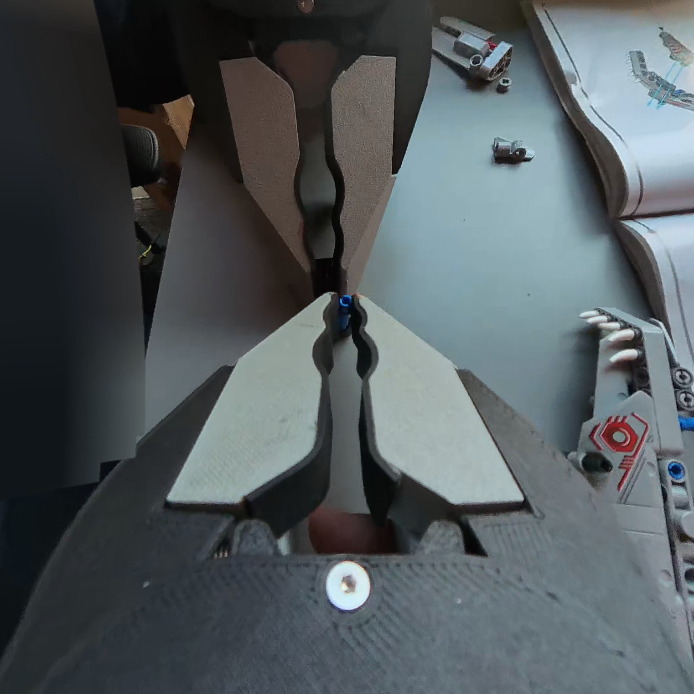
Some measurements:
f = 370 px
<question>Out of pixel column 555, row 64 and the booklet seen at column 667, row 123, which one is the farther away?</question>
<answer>pixel column 555, row 64</answer>
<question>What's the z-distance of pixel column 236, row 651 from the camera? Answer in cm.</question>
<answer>5 cm</answer>
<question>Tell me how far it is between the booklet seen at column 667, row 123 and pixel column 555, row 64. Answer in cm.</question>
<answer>8 cm</answer>
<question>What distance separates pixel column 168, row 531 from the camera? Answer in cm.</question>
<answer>6 cm</answer>
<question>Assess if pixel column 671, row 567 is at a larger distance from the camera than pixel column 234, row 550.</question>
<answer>yes</answer>
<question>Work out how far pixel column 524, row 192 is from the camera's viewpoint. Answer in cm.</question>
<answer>20 cm</answer>
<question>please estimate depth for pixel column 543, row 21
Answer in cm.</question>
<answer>23 cm</answer>
